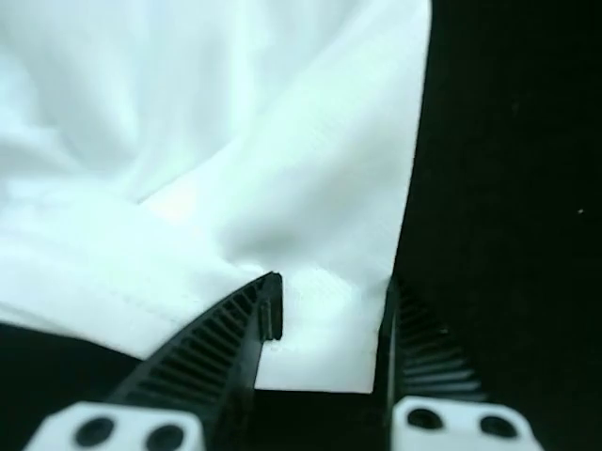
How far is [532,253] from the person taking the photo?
13.5 cm

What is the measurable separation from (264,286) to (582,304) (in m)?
0.104

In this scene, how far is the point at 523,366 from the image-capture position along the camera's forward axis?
5.83 inches

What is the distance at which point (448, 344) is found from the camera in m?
0.098

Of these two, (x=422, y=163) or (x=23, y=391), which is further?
(x=23, y=391)

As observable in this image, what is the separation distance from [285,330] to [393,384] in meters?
0.056

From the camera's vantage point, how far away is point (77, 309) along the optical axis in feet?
0.456

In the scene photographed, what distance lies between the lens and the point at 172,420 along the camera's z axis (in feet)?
0.243

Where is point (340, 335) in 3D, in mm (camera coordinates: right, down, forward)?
(14, 37, 137)

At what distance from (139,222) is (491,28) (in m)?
0.118

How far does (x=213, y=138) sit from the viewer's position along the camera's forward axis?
0.434 feet

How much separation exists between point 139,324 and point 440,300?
9.9cm

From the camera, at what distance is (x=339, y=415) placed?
0.157 m

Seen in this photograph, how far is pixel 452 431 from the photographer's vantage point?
0.242 ft

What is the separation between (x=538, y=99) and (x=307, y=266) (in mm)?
83

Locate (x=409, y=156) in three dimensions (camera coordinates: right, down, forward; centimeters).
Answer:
(3.3, -1.8, 12.4)

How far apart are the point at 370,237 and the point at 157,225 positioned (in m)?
0.069

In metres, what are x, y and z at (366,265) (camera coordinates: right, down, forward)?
(0.022, 0.014, 0.134)

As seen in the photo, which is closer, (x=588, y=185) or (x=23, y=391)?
(x=588, y=185)

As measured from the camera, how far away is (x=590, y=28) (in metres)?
0.114
